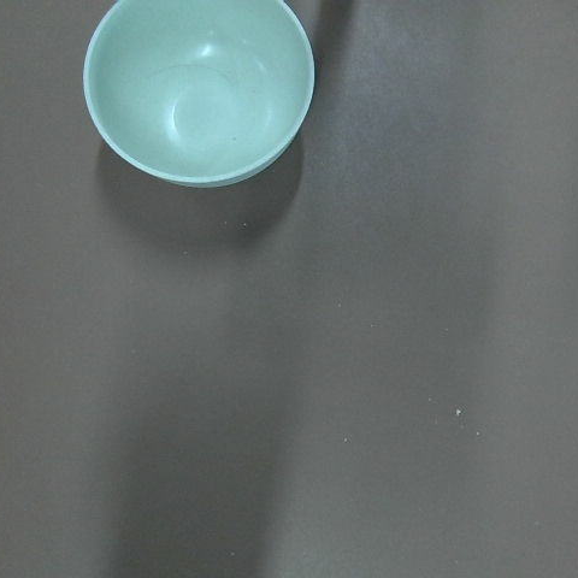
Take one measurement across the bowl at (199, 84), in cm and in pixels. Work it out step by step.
Real size ≈ 13.1 cm
Edge pixels: (84, 93), (311, 93)
Apparent size = 311 - 84 = 227 px
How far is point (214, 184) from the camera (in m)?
0.33
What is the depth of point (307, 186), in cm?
37.4
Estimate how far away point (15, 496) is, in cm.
33.7
